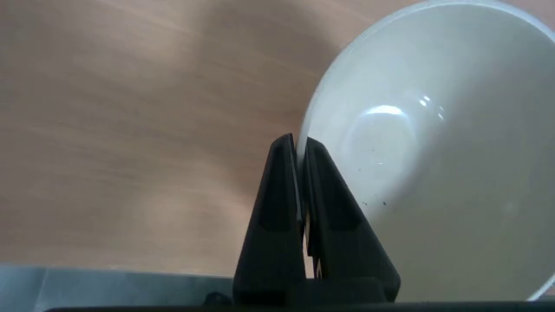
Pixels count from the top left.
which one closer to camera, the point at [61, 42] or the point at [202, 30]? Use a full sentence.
In this photo, of the point at [61, 42] and the point at [202, 30], the one closer to the camera is the point at [61, 42].
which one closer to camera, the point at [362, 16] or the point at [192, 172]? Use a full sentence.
In this photo, of the point at [362, 16] and the point at [192, 172], the one closer to the camera is the point at [192, 172].
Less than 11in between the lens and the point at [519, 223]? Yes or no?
yes
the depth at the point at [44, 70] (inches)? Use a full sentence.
In this image, the depth of the point at [44, 70] is roughly 5.3in.
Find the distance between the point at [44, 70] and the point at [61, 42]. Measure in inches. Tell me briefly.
The point at [44, 70] and the point at [61, 42] are 0.7in apart.
